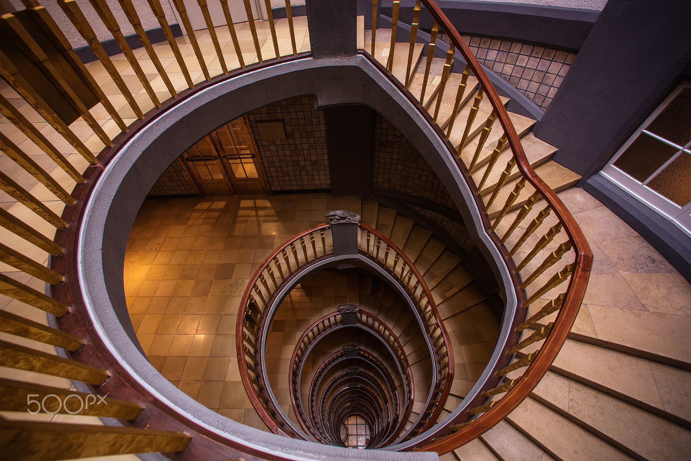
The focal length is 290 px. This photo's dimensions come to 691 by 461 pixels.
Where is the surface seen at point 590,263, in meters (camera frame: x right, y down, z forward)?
(1.59, 0.21, 1.88)

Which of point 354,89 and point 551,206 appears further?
point 354,89

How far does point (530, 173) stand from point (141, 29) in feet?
10.5

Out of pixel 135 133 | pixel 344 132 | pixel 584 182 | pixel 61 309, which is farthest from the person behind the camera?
pixel 344 132

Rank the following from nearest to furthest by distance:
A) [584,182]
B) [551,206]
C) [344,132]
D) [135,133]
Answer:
1. [551,206]
2. [135,133]
3. [584,182]
4. [344,132]

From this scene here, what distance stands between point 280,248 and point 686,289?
407cm

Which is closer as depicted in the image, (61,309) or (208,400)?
(61,309)

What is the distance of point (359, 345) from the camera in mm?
7359

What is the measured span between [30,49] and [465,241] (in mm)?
5814

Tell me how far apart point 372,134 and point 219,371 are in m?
4.51

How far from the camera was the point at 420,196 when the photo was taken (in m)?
5.77

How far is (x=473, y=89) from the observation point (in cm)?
371

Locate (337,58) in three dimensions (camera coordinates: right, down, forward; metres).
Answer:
(-0.09, -1.92, 3.24)

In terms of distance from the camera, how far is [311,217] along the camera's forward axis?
5848 millimetres

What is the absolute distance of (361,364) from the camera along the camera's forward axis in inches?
325

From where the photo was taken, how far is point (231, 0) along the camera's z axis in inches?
179

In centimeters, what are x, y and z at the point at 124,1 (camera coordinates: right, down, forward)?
(-163, -168, 214)

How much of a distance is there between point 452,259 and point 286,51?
15.1ft

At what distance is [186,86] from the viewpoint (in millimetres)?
3023

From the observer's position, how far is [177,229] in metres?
5.88

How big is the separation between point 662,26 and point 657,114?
2.51 feet

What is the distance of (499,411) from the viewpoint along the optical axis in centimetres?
173

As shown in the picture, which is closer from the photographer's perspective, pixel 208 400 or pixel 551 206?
pixel 551 206
